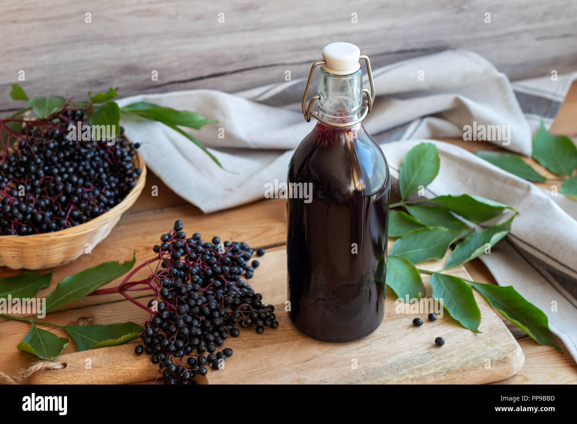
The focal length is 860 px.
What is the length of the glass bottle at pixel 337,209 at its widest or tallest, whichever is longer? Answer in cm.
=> about 21.3 centimetres
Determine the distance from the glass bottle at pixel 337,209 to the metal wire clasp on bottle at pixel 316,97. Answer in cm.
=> about 7.9 centimetres
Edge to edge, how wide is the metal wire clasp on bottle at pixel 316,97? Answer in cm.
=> about 5.2 centimetres
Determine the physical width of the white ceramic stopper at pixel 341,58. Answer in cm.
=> about 2.4 centimetres
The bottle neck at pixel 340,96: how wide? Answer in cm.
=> about 3.0 centimetres
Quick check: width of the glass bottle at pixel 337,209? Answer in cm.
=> about 7.1 centimetres
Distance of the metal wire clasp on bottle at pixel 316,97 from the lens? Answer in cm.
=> about 58.9 centimetres
